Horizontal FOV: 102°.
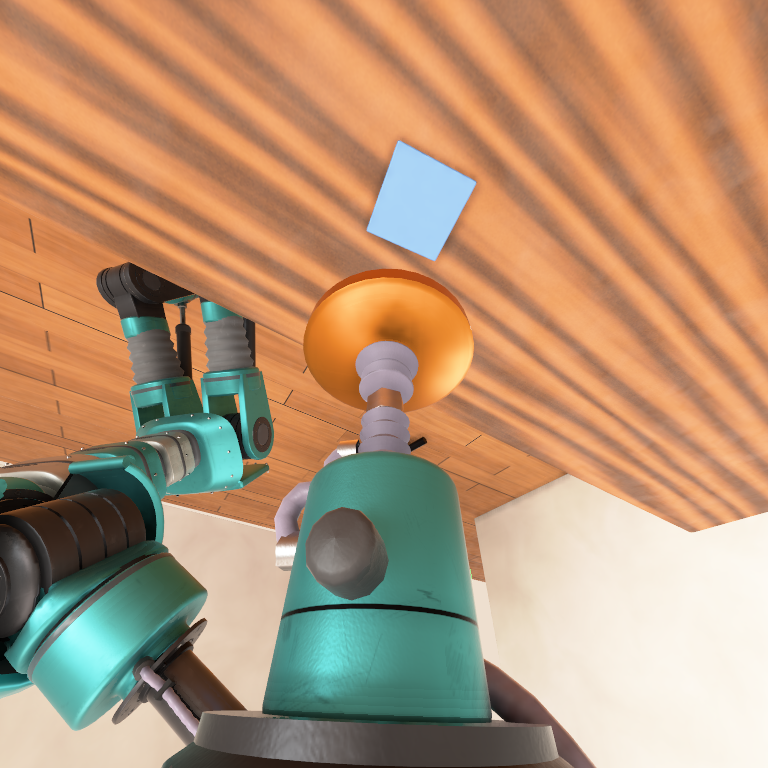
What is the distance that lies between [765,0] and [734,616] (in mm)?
1847

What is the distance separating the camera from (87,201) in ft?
0.891

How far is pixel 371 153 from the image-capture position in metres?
0.242

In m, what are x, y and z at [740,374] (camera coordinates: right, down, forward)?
(0.441, -0.012, 0.383)

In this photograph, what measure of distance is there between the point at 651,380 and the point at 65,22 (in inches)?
24.52

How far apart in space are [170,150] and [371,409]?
11.51 inches

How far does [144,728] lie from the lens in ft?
5.778

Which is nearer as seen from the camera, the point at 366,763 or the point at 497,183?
the point at 366,763

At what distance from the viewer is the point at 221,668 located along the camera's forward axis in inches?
81.49

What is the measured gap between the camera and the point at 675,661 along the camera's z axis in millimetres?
1250

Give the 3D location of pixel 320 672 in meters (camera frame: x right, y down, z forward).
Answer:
(-0.009, 0.042, 0.046)

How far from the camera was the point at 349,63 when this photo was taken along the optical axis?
20.8 cm

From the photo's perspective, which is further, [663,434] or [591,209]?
[663,434]

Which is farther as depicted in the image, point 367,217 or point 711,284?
point 711,284

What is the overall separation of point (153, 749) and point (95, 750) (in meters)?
0.277

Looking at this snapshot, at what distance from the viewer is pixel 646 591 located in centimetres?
141.0

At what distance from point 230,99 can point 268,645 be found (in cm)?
304.0

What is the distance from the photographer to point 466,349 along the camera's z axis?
11.6 centimetres

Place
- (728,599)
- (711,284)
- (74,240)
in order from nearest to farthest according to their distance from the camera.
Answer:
(711,284)
(74,240)
(728,599)

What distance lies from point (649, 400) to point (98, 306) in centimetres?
171.9

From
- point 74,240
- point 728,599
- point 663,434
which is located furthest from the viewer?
point 728,599

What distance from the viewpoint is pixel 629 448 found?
1.621 ft

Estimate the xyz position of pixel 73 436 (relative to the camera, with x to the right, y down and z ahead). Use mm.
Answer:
(-1845, 312, 1839)
